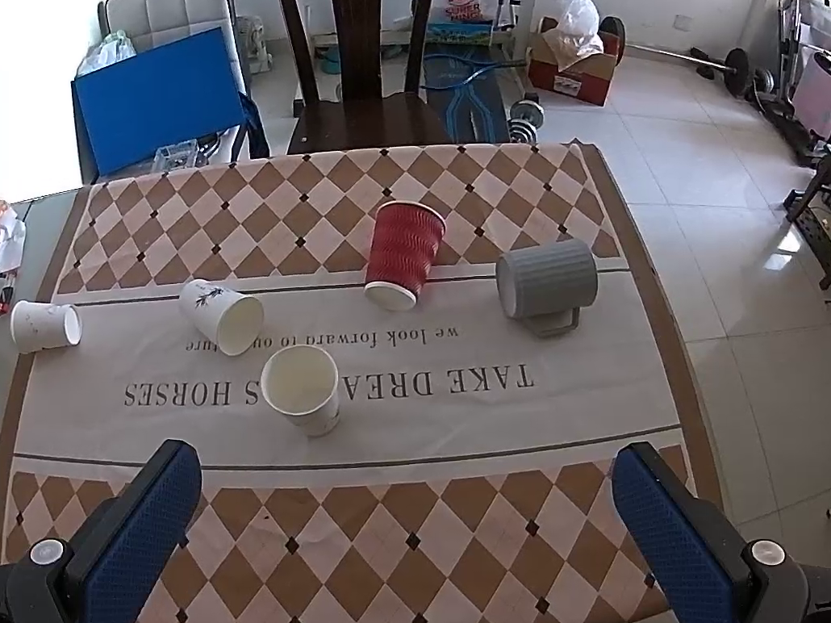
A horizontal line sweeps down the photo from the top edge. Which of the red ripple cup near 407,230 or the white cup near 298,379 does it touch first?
The red ripple cup
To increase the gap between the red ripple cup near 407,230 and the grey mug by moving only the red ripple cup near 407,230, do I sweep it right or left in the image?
Left
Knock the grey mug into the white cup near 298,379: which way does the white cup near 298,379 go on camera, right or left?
Left
